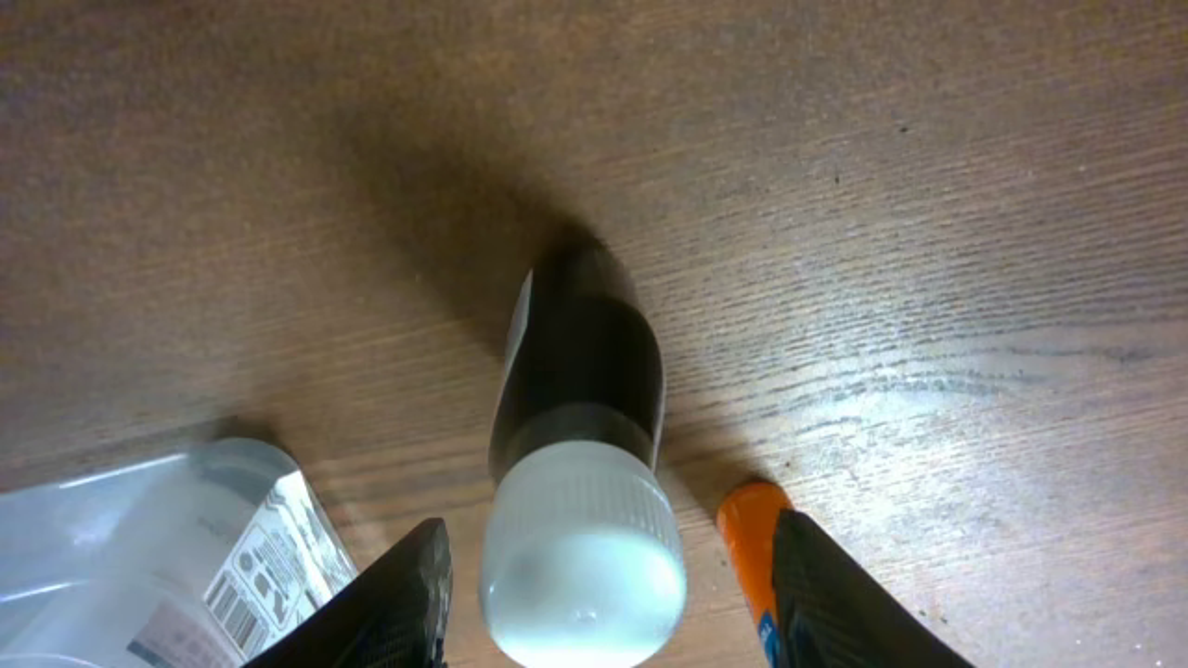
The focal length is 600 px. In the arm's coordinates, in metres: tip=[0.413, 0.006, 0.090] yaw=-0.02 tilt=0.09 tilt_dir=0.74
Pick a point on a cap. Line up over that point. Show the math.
Cap: pixel (583, 565)
Going straight down, the gripper lands at: (587, 553)
Offset right in the image: about -0.001 m
Offset up in the image: about 0.010 m
Image right, in the arm's axes = (cos(yaw), sin(yaw)) = (cos(-0.02), sin(-0.02)) = (1.000, -0.020)
Image up, in the arm's axes = (-sin(yaw), cos(yaw)) = (0.020, 1.000)
Move = offset right * image right + offset up * image up = -0.001 * (1.000, -0.020) + 0.010 * (0.020, 1.000) = (-0.001, 0.010) m
New position = tip + move = (0.413, 0.006) + (-0.001, 0.010) = (0.412, 0.016) m
Distance to move = sqrt((-0.001)^2 + 0.010^2) = 0.010 m
Lined up before the move (within 0.02 m)? 0.010 < 0.02, so yes
